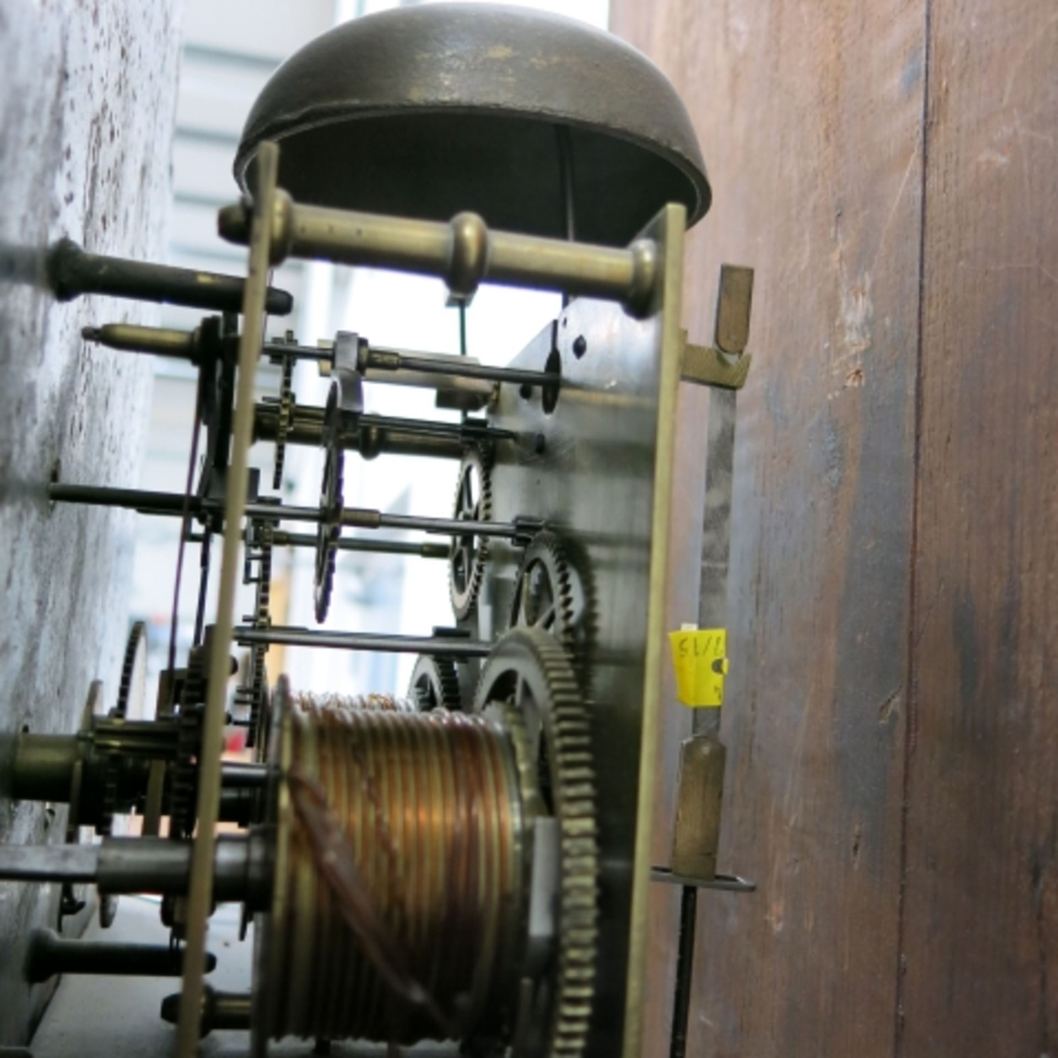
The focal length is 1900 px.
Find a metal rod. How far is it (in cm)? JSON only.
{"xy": [281, 510], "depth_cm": 34.1}
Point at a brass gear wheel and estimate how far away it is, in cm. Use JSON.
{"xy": [470, 544], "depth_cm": 40.1}
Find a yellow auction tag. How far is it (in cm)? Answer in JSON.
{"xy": [700, 665], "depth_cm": 31.2}
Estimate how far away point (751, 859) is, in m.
0.399
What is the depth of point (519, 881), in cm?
26.6
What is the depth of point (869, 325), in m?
0.366
